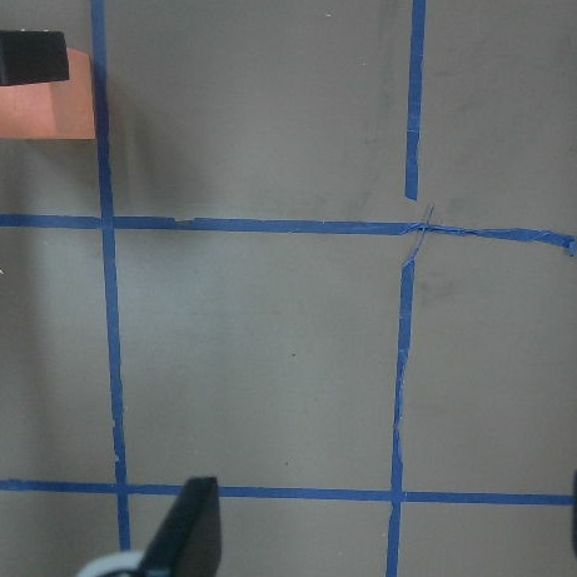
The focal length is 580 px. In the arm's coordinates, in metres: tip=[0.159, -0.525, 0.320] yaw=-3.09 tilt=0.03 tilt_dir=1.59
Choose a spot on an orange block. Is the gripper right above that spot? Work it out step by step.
Orange block: at (44, 110)
Going straight down, the gripper lands at: (367, 296)
Error right in the image ≈ -0.218 m
Error up in the image ≈ 0.145 m
Image right, in the arm's axes = (cos(yaw), sin(yaw)) = (cos(-3.09), sin(-3.09)) = (-0.999, -0.052)
Image up, in the arm's axes = (-sin(yaw), cos(yaw)) = (0.052, -0.999)
Move = error right × image right + error up × image up = -0.218 × (-0.999, -0.052) + 0.145 × (0.052, -0.999) = (0.225, -0.134) m
New position = tip + move = (0.159, -0.525) + (0.225, -0.134) = (0.384, -0.659) m
Distance to move = √(0.225² + (-0.134)²) = 0.262 m
Lined up (within 0.02 m)? 0.262 ≥ 0.02, so no
